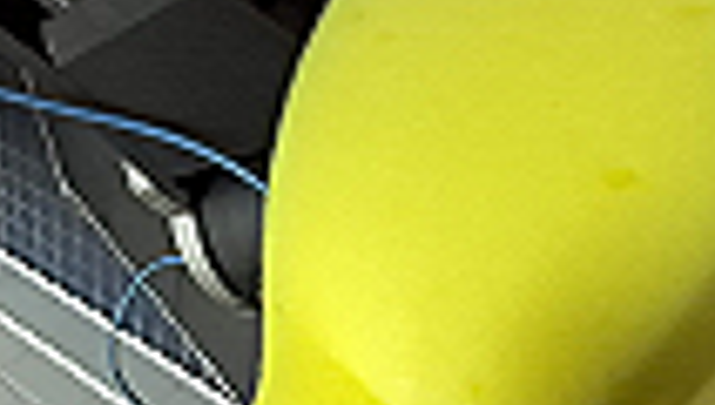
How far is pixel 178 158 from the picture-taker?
0.26m

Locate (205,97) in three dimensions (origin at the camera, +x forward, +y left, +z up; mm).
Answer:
(224, 57, 40)

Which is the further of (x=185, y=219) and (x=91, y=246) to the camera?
(x=91, y=246)

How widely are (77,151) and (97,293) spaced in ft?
2.30

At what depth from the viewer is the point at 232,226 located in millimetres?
290

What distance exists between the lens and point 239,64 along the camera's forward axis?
205 mm

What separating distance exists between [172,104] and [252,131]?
1.28 inches

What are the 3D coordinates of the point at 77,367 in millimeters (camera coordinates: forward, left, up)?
(995, 470, -278)

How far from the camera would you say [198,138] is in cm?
24.5

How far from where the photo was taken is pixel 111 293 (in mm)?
1059

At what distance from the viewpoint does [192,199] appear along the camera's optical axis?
29.3cm

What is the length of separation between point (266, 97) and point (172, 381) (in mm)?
899

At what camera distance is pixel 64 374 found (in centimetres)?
98.2

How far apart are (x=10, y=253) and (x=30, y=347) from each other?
252mm

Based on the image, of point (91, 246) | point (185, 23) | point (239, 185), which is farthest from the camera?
point (91, 246)

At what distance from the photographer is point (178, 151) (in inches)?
10.14

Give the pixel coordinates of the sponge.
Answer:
(576,165)
